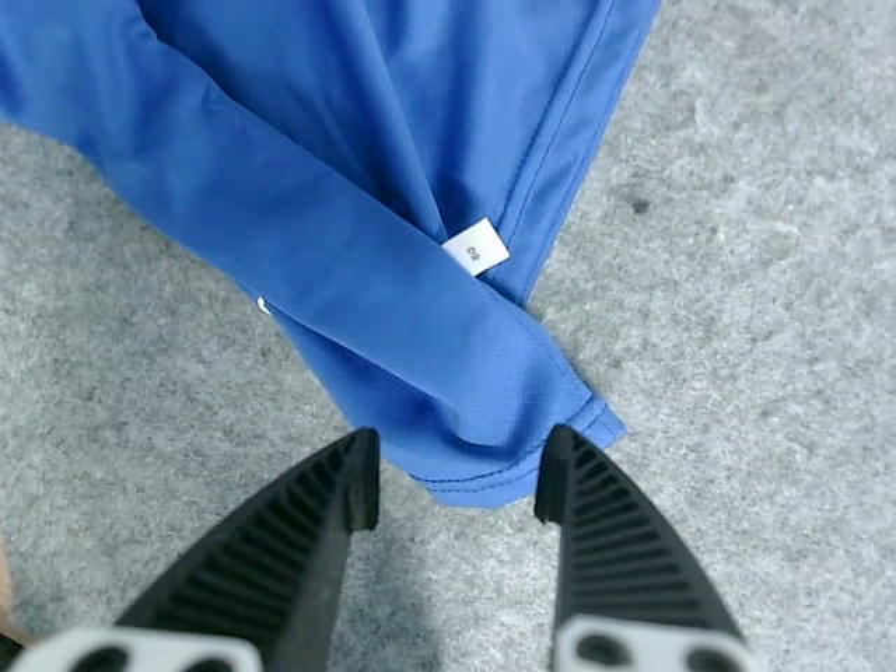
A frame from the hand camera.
1. If you number the objects in this photo along a horizontal line so that the small white tag @ (478, 248) gets a smaller number than the grey felt, do you start counting from the right or left?
left
2. For a person standing where the camera is and facing the same way, which hand, left or right, is nearer to the grey felt?
right
